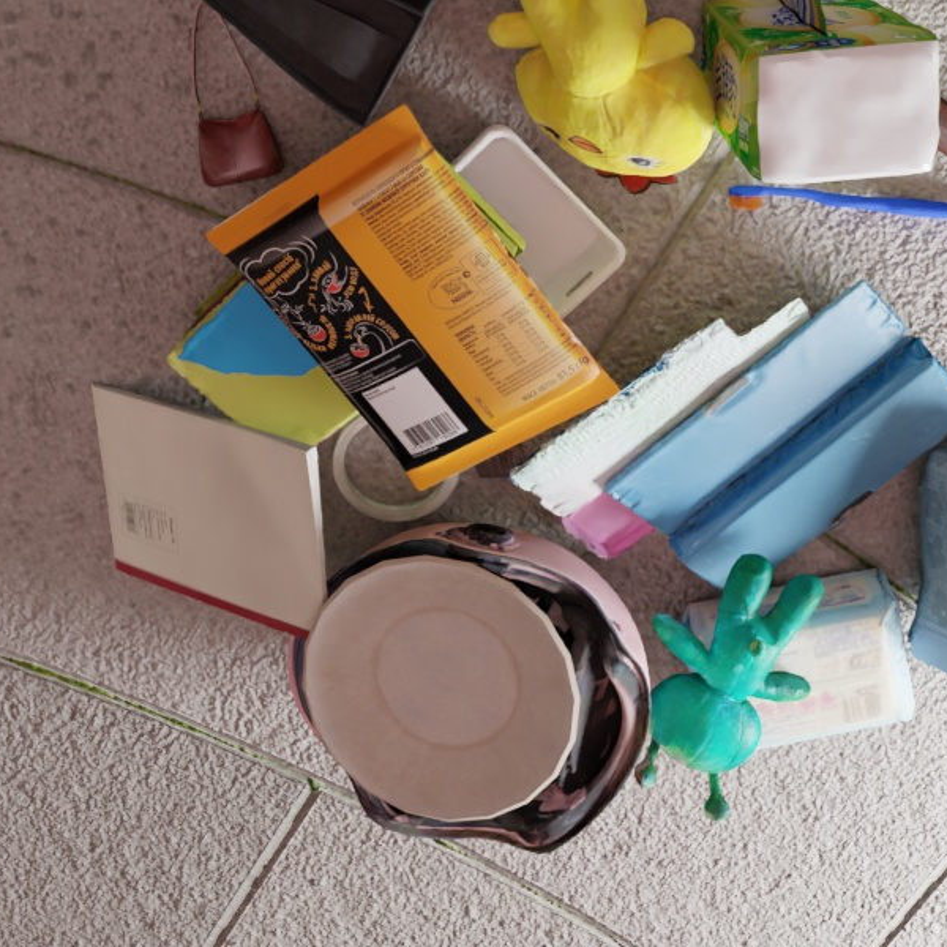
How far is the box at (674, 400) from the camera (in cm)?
100.5
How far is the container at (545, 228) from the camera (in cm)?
97.9
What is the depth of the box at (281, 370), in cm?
95.4
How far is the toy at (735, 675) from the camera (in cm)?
103.4
